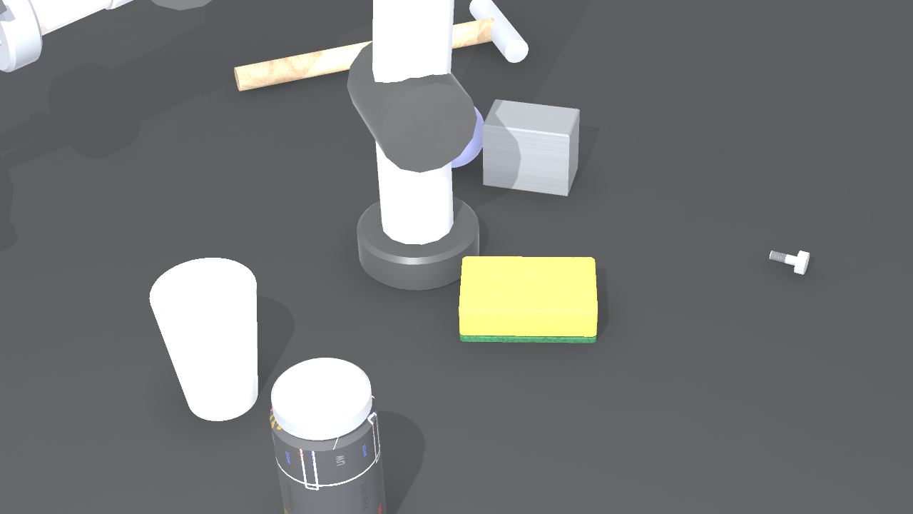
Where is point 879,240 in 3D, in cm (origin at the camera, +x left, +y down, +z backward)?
(-36.7, -1.4, -116.4)

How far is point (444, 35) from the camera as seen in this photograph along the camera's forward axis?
3.332ft

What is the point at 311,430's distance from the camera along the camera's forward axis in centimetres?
82.9

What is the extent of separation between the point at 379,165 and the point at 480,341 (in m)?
0.165

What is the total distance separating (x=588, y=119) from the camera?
4.363 ft

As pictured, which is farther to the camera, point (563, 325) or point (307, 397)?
point (563, 325)

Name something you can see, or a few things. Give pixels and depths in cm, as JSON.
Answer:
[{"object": "bolt", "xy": [792, 260], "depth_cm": 112.7}, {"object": "sponge", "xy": [528, 300], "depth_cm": 106.2}]

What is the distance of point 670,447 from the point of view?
3.212 ft

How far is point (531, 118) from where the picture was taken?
1.209m

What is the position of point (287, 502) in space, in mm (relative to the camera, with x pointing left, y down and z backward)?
(112, 163, -887)

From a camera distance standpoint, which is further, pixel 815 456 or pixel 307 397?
pixel 815 456

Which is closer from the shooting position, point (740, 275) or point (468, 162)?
point (740, 275)

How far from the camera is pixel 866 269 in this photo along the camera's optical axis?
3.719ft

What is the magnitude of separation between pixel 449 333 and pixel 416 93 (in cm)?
19.9

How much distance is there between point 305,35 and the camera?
4.858 ft

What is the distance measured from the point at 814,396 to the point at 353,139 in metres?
0.525

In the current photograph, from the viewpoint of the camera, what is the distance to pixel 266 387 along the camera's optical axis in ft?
3.414

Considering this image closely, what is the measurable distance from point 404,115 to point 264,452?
27.4 centimetres
